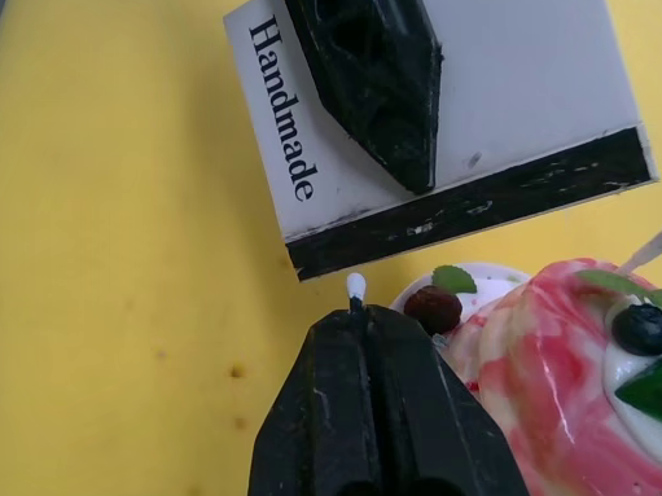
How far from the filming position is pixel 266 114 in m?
0.135

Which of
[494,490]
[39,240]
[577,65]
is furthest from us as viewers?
[39,240]

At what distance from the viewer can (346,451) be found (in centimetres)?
6.0

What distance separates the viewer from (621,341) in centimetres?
13.3

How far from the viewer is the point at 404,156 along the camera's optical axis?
0.113 m

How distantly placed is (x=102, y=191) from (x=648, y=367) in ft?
0.591

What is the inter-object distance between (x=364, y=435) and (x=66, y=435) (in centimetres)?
12.0

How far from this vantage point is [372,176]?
4.81 inches

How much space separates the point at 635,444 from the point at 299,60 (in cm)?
12.9

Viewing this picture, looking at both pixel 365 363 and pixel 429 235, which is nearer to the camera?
pixel 365 363

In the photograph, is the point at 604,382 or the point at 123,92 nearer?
the point at 604,382

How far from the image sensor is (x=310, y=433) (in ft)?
0.205

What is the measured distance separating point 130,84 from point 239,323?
110mm

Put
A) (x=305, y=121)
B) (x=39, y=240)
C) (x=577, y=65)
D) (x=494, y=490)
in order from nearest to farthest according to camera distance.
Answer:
(x=494, y=490)
(x=577, y=65)
(x=305, y=121)
(x=39, y=240)

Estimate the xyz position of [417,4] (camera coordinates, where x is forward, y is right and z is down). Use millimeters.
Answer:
(108, 18, -51)

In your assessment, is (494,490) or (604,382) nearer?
(494,490)

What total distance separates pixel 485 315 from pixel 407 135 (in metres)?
0.086

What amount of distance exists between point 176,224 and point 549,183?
0.130 metres

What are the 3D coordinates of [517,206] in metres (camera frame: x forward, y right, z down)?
(0.109, 0.040, -0.009)

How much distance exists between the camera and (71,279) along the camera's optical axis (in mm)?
165

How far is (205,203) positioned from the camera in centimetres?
19.4

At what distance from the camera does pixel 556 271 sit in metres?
0.153

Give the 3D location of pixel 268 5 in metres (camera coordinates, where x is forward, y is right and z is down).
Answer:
(0.133, -0.016, -0.063)
